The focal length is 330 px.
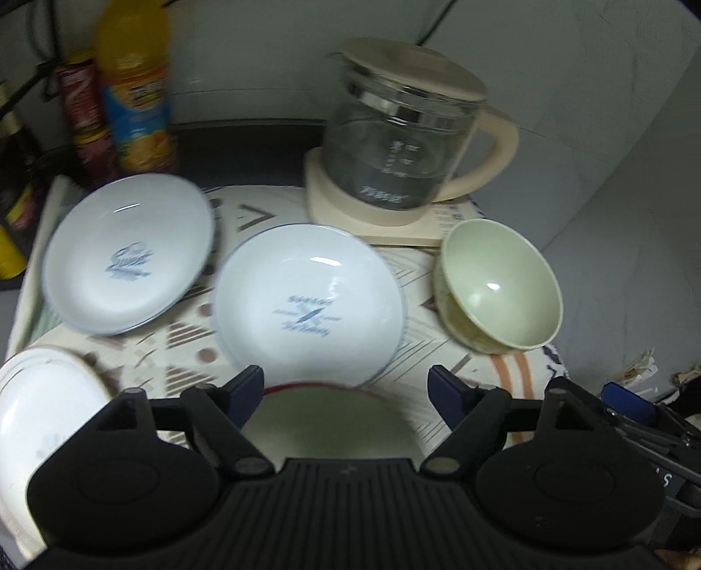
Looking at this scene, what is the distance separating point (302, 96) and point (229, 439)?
423 mm

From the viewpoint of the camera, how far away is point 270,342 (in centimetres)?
28.1

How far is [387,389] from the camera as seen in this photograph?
0.281 metres

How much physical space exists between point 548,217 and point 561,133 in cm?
30.9

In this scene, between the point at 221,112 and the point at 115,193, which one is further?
the point at 221,112

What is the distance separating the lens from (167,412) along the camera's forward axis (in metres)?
0.085

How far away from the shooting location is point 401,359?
0.298 metres

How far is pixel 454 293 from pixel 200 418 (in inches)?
8.93

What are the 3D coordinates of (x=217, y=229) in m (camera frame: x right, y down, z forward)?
(-0.141, -0.069, 0.331)

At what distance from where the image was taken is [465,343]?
0.321 meters

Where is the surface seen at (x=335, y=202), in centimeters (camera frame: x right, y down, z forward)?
(-1.3, -9.8, 34.2)

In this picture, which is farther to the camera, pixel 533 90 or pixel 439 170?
pixel 533 90

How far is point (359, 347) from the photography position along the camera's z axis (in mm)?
295

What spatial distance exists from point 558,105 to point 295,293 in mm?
559

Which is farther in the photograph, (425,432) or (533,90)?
(533,90)

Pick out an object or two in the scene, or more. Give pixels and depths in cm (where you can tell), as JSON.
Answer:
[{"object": "orange drink bottle", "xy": [136, 88], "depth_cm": 22.0}, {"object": "red can", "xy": [83, 114]}, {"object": "pale green bowl", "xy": [500, 285], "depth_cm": 35.0}]

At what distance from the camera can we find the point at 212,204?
345 mm

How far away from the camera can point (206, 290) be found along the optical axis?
0.293 metres
